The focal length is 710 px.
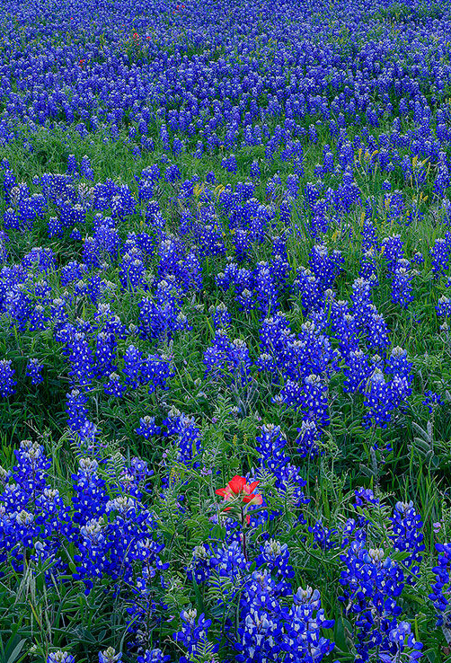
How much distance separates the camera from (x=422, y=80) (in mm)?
10690

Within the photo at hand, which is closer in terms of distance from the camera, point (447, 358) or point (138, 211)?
point (447, 358)

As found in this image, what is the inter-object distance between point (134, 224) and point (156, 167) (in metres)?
1.38

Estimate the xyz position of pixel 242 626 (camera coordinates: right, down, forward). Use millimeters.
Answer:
(52, 879, 2179)

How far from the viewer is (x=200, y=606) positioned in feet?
8.03

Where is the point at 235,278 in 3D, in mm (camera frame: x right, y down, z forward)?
(74, -368, 4909)

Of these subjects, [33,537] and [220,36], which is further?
[220,36]

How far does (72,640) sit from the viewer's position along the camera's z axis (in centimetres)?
244

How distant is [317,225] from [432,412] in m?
2.67

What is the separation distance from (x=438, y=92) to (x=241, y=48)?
4.19m

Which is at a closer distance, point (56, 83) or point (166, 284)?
point (166, 284)

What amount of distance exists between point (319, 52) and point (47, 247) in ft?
26.3

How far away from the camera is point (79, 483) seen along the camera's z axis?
8.73ft

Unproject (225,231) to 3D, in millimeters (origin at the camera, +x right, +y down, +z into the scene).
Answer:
(-2, -880, 6160)

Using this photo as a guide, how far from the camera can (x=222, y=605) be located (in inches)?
91.2

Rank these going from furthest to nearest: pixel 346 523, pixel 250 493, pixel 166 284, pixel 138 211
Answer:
pixel 138 211
pixel 166 284
pixel 346 523
pixel 250 493

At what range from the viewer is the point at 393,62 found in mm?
11355

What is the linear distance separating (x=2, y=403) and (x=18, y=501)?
1.44 meters

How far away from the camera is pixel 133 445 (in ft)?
12.0

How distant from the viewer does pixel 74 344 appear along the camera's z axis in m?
3.89

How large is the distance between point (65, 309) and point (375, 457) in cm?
224

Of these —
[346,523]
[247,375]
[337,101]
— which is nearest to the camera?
[346,523]

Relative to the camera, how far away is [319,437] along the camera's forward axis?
11.1 feet
